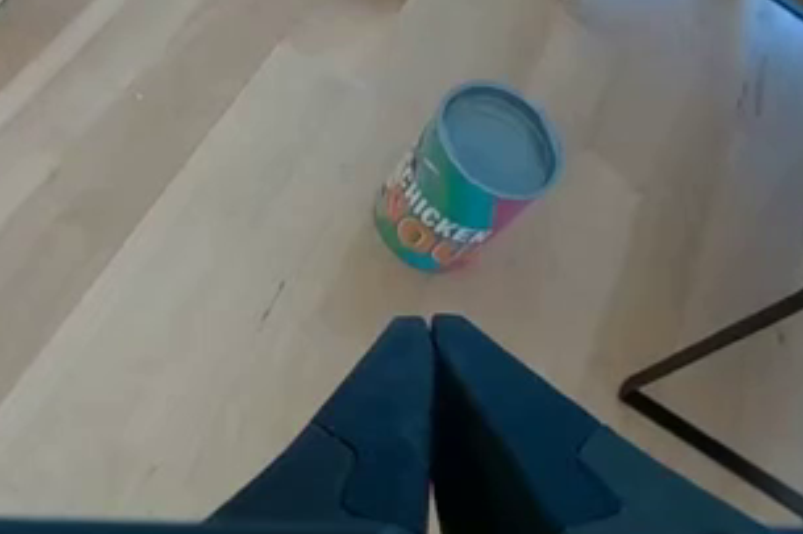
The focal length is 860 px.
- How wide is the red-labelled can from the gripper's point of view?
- 0.058 m.
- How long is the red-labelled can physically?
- 0.101 m.
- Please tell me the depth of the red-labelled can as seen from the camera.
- 0.385 m.
